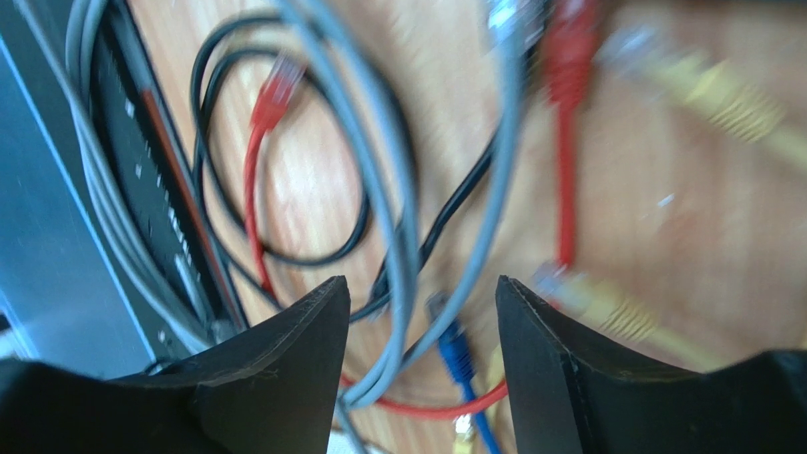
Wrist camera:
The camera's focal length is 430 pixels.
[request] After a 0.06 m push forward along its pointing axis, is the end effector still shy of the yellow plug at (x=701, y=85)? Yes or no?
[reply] No
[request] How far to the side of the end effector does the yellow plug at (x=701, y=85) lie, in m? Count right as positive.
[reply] 0.084
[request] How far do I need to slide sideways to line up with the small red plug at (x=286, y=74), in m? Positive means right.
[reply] -0.062
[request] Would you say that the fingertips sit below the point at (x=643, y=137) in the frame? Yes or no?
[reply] Yes
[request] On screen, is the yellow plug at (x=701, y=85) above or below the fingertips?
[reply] Above
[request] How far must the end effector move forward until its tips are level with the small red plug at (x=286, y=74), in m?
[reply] 0.103
